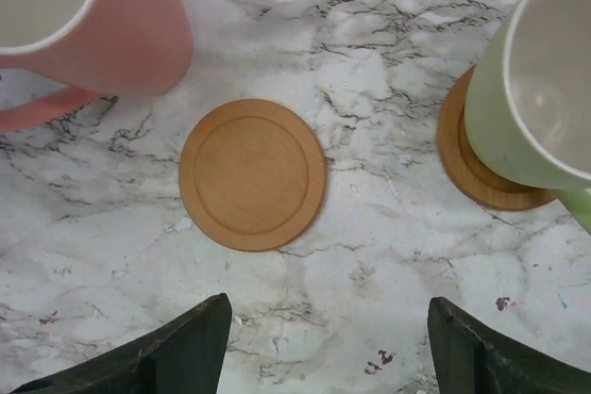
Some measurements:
Operator: Ignoring the half of the frame that the pink mug @ (125, 46) is missing from, which half remains to look at, right or left?
Robot: left
Operator: From the camera's view, would pushing the pink mug @ (125, 46) on its right side make it slide toward the pale-green mug @ (572, 102)?
Robot: no
